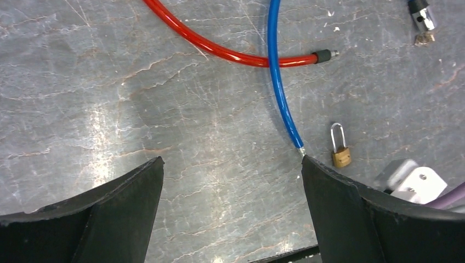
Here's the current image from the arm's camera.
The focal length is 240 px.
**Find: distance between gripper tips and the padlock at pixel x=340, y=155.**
286 millimeters from the fingertips.

